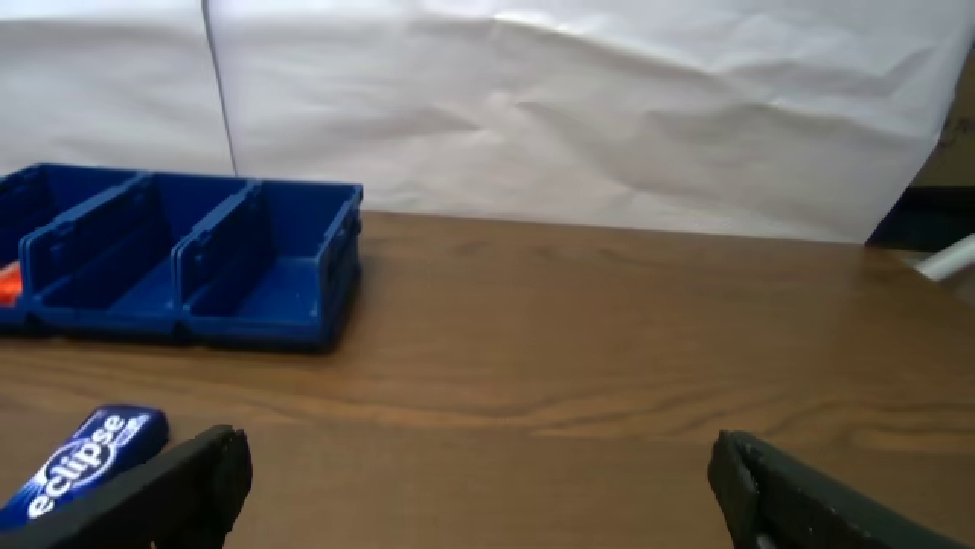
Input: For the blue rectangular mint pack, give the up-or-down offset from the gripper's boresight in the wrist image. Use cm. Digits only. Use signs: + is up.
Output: -13
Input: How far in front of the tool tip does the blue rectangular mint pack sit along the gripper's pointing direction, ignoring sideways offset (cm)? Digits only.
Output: 12
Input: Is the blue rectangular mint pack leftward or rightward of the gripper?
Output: left
